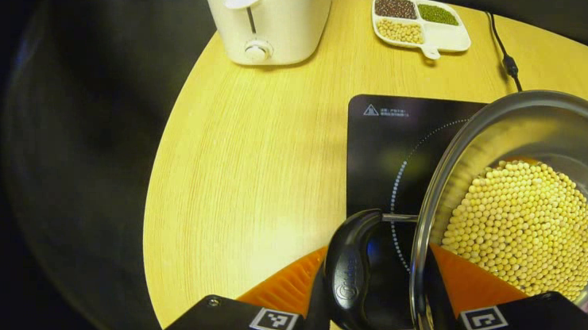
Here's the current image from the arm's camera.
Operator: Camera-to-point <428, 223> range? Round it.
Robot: 12 cm
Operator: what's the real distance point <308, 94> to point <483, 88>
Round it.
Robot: 24 cm
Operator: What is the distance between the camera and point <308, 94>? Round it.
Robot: 29 cm
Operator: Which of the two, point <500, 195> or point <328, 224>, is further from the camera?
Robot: point <328, 224>
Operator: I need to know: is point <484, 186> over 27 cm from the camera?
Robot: nope
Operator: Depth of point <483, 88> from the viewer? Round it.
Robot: 25 cm
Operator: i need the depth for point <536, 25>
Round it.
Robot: 27 cm
